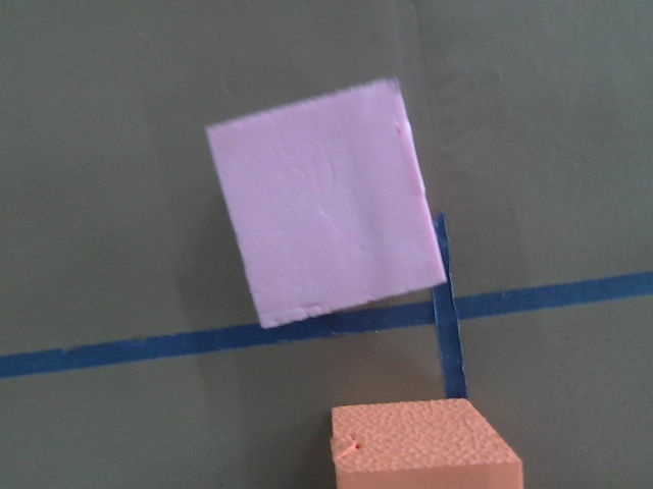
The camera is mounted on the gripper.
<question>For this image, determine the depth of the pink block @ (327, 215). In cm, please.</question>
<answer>Around 14.7 cm.</answer>
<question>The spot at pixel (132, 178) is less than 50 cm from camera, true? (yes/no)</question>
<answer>Yes.</answer>
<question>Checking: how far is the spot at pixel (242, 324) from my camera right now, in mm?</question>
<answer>Around 206 mm.</answer>
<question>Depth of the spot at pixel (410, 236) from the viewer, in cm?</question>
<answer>Around 14.7 cm.</answer>
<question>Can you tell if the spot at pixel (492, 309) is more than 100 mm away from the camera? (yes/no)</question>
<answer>Yes.</answer>
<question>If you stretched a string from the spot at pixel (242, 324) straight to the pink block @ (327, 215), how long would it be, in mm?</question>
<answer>Around 82 mm.</answer>
